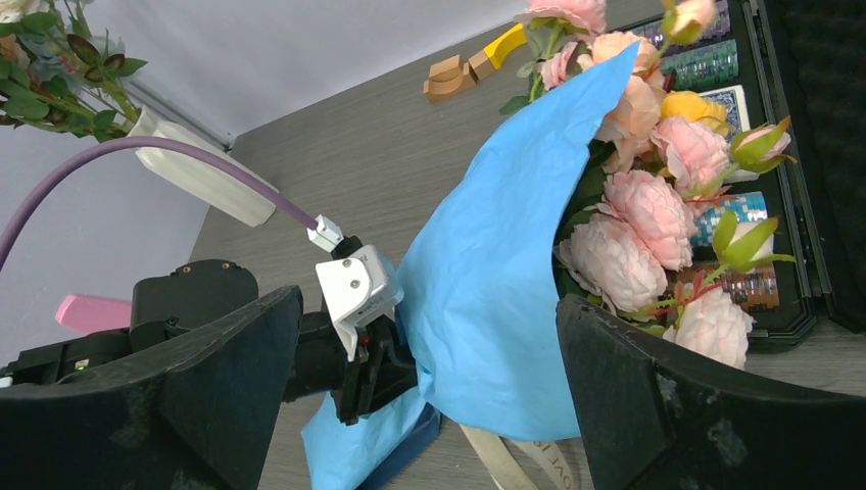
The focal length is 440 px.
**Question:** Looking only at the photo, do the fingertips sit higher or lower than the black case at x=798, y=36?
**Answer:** Lower.

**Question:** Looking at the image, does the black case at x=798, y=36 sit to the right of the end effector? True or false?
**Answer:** True

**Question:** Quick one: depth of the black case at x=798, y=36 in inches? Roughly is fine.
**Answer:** About 14 in.

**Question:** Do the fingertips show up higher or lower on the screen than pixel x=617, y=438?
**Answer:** Higher.

